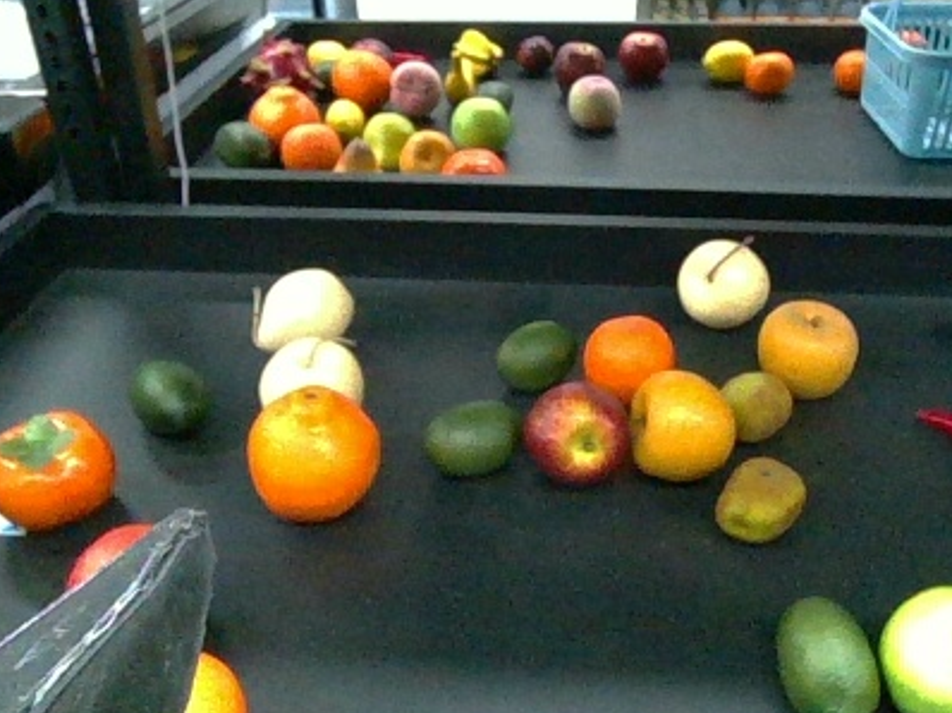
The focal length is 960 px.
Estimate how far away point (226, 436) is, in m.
0.80
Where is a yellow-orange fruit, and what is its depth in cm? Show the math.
Position in the image: (682, 424)
Edges: (684, 369), (684, 482)
Size in pixels = 482 − 369 = 113 px
Physical size ≈ 8.7 cm
Distance = focal length × physical size ÷ size in pixels = 960 × 8.7 ÷ 113 = 73.9 cm
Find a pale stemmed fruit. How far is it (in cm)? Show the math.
Position in the image: (723, 283)
Edges: (675, 284), (769, 284)
Size in pixels = 769 − 675 = 94 px
Physical size ≈ 9.0 cm
Distance = focal length × physical size ÷ size in pixels = 960 × 9.0 ÷ 94 = 91.9 cm
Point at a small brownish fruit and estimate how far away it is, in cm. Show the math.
Position in the image: (759, 498)
Edges: (743, 541), (778, 463)
Size in pixels = √((778 − 743)² + (541 − 463)²) = 85 px
Physical size ≈ 6.6 cm
Distance = focal length × physical size ÷ size in pixels = 960 × 6.6 ÷ 85 = 74.5 cm
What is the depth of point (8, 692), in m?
0.07
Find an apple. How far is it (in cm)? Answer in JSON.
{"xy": [577, 434], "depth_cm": 72.4}
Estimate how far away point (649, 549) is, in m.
0.69
